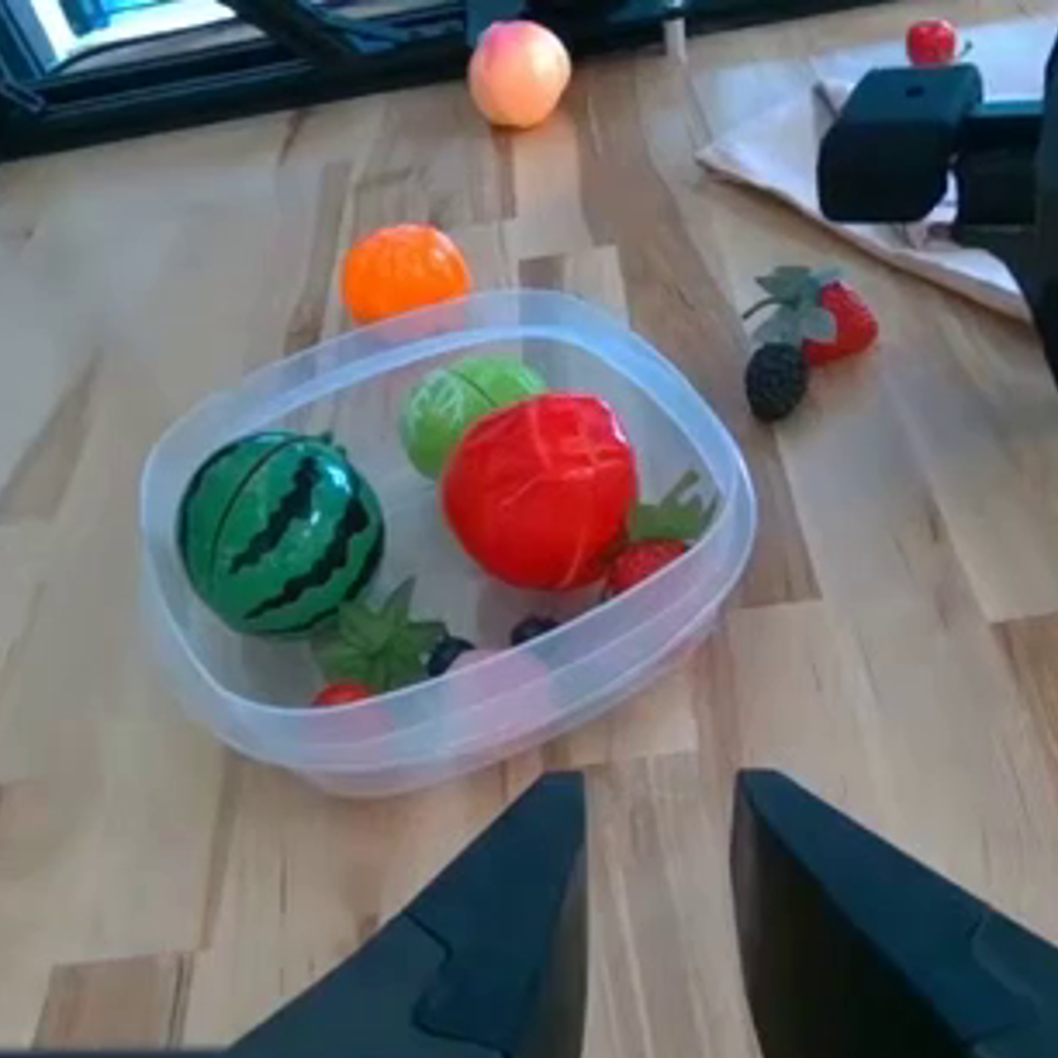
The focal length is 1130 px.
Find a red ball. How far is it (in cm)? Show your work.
Location: (541, 468)
Edges: (541, 395), (541, 589)
Span in the image = 589 − 395 = 194 px
True span ≈ 5.4 cm
Depth = focal length × true span / span in the image = 1130 × 5.4 / 194 = 31.5 cm
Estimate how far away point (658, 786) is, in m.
0.295
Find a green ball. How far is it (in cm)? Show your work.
Location: (471, 385)
Edges: (404, 448), (515, 359)
Span in the image = √((515 − 404)² + (448 − 359)²) = 142 px
True span ≈ 4.6 cm
Depth = focal length × true span / span in the image = 1130 × 4.6 / 142 = 36.6 cm
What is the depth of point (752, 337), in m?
0.428
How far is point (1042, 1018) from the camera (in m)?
0.061
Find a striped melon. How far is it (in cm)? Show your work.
Location: (281, 520)
Edges: (200, 597), (352, 467)
Span in the image = √((352 − 200)² + (597 − 467)²) = 200 px
True span ≈ 5.5 cm
Depth = focal length × true span / span in the image = 1130 × 5.5 / 200 = 31.1 cm
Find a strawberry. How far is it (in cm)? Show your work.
Location: (828, 316)
Edges: (762, 285), (872, 344)
Span in the image = √((872 − 762)² + (344 − 285)²) = 125 px
True span ≈ 4.4 cm
Depth = focal length × true span / span in the image = 1130 × 4.4 / 125 = 39.8 cm
